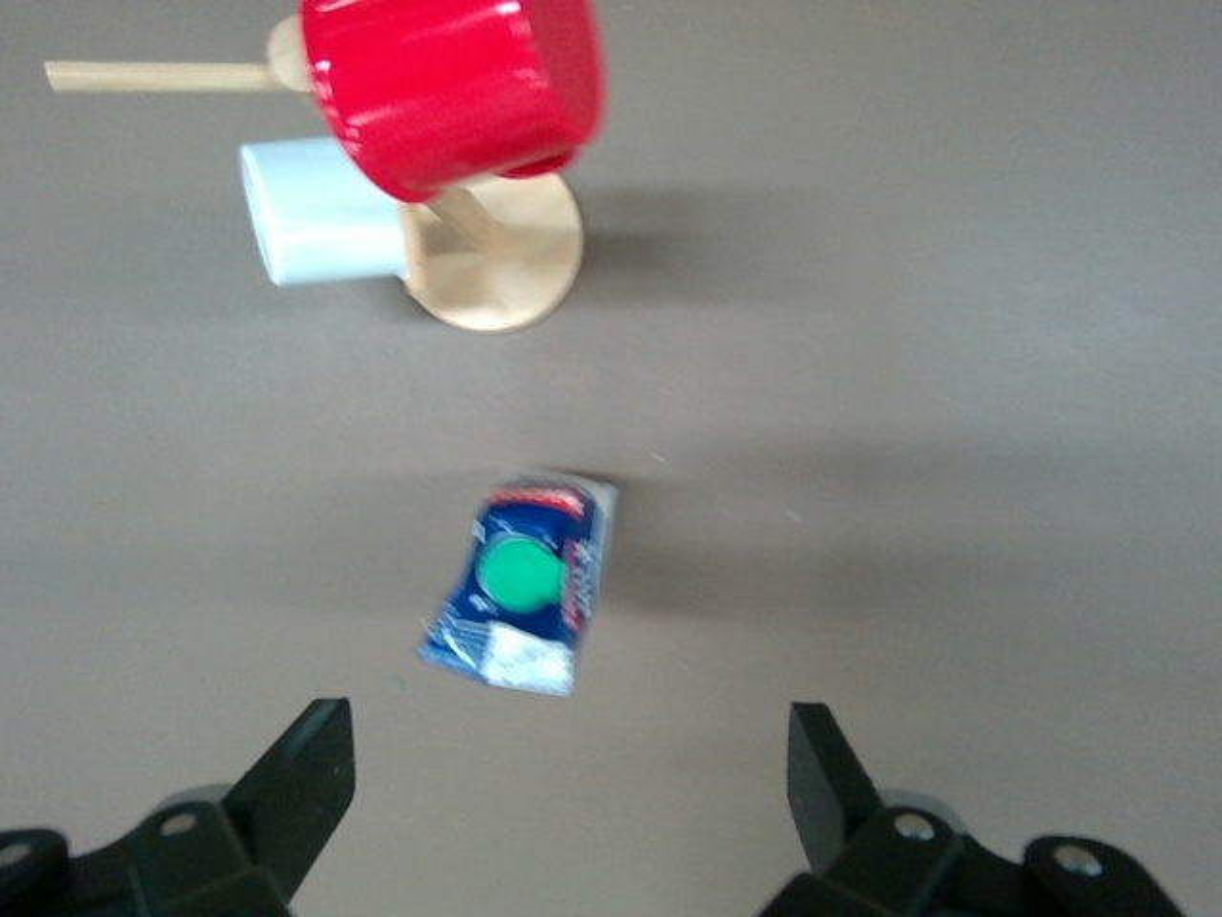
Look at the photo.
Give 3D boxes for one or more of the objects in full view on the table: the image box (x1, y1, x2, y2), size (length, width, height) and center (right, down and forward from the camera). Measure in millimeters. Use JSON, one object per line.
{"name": "blue snack packet", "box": [418, 472, 617, 695], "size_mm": [93, 67, 200], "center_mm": [-35, 47, 425]}

